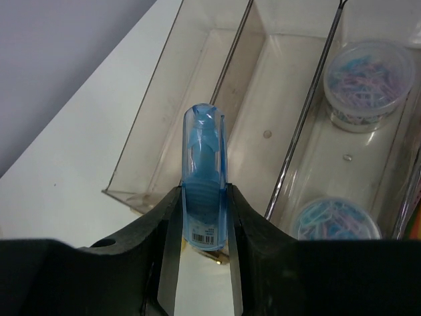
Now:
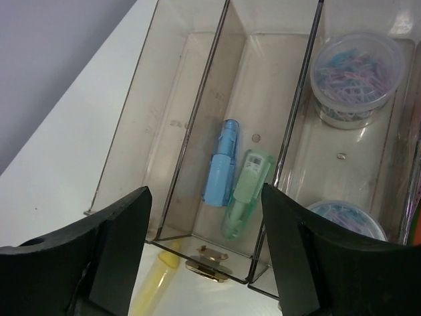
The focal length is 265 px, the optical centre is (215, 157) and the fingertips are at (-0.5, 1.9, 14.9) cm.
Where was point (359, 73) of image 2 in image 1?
[371, 80]
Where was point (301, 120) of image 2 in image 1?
[312, 120]
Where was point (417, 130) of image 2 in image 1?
[420, 137]
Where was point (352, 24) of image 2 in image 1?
[370, 31]
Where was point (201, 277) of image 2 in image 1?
[206, 259]
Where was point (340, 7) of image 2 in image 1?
[359, 15]
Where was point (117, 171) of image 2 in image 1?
[134, 155]
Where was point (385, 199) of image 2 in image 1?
[386, 201]
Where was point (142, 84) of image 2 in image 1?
[164, 74]
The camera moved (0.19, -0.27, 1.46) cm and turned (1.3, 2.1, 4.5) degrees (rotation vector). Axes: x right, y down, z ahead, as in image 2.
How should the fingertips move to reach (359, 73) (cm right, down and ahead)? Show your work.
Match in image 1: (371, 80)
Lens distortion: small
With the camera's turn undone = (371, 80) rotated by (-1.3, -2.1, -4.5) degrees = (351, 77)
Shift in x = 351 - 359 = -8 px, too small to triangulate
Depth ≈ 19.1 cm
Right of the camera = (x - centre x) · depth / focal length = (359 - 215) · 19.1 / 265 = 10.4 cm
Down from the camera = (y - centre y) · depth / focal length = (73 - 157) · 19.1 / 265 = -6.1 cm
Offset = (right, down, depth) - fingertips = (10.4, -6.1, 19.1) - (-0.5, 1.9, 14.9) = (10.9, -8.0, 4.2) cm
Between the fingers? no
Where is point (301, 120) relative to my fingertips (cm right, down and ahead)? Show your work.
Match in image 1: (312, 120)
Lens distortion: small
With the camera's turn undone = (312, 120) rotated by (-1.3, -2.1, -4.5) degrees = (298, 120)
Shift in x = 298 - 301 = -3 px, too small to triangulate
Depth ≈ 23.7 cm
Right of the camera = (x - centre x) · depth / focal length = (301 - 215) · 23.7 / 265 = 7.7 cm
Down from the camera = (y - centre y) · depth / focal length = (120 - 157) · 23.7 / 265 = -3.3 cm
Offset = (right, down, depth) - fingertips = (7.7, -3.3, 23.7) - (-0.5, 1.9, 14.9) = (8.2, -5.2, 8.8) cm
Between the fingers? no
